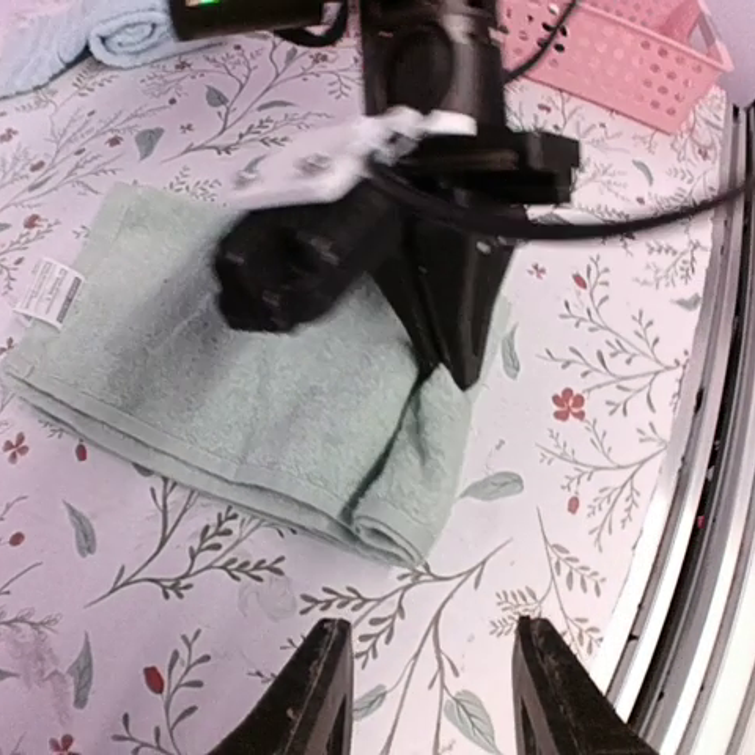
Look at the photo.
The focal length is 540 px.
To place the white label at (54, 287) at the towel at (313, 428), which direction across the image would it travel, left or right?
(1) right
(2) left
(1) right
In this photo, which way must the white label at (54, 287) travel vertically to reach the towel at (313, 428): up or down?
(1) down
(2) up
(1) down
